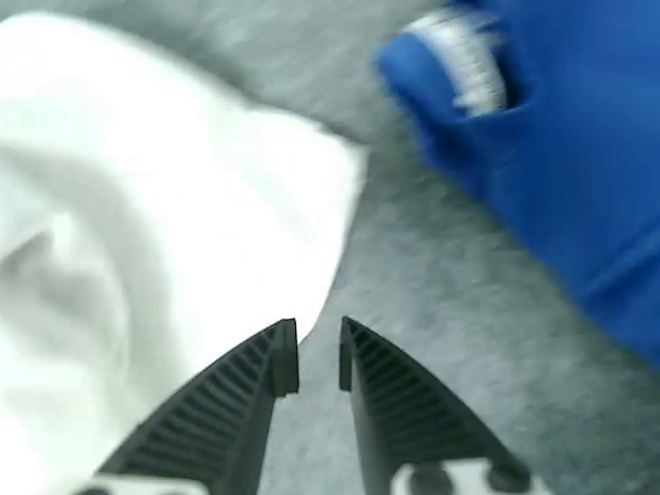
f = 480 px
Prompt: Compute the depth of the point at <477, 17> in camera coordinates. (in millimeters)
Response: 174 millimeters from the camera.

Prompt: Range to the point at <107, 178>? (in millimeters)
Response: I'd estimate 181 millimeters.

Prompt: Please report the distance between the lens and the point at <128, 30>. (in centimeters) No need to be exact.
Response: It's 22 centimeters away.

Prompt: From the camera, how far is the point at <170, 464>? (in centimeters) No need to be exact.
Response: It's about 8 centimeters away.

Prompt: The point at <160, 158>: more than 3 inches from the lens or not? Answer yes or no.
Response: yes

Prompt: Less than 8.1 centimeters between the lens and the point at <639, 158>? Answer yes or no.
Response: no

